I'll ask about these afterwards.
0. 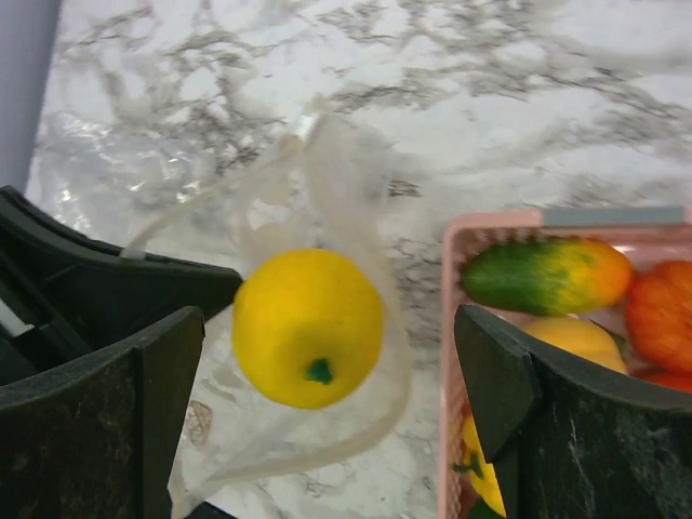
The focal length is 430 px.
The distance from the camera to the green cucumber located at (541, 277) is 295 mm.
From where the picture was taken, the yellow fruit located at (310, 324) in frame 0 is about 190 mm away.
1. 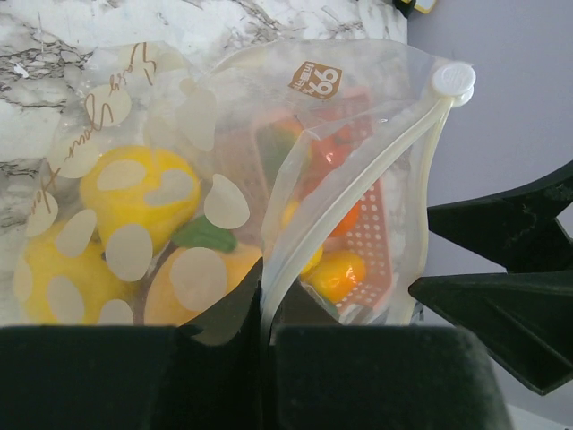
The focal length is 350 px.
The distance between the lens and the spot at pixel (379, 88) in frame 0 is 411 mm.
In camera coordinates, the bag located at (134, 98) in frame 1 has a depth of 277 mm.
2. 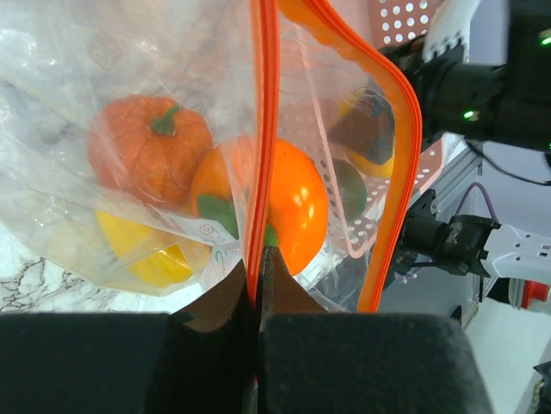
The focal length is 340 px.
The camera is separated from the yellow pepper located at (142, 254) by 267 mm.
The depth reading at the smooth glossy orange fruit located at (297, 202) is 172 mm.
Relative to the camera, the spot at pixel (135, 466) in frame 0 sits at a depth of 99 mm.
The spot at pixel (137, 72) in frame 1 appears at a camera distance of 283 mm.
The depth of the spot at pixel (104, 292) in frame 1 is 193 mm.
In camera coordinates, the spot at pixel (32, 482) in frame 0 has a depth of 66 mm.
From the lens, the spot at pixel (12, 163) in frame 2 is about 221 mm away.
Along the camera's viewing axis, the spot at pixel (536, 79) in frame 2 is 212 mm out.
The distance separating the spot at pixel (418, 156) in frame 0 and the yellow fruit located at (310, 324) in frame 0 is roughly 254 mm.
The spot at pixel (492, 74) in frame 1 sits 634 mm from the camera.
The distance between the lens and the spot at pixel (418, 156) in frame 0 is 395 mm.
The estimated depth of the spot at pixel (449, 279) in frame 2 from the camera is 795 mm.
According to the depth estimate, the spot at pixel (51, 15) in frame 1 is 253 mm from the camera.
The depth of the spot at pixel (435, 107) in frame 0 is 391 mm.
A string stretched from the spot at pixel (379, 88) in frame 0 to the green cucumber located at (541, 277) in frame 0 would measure 237 mm.
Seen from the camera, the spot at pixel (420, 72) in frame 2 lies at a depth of 263 mm.
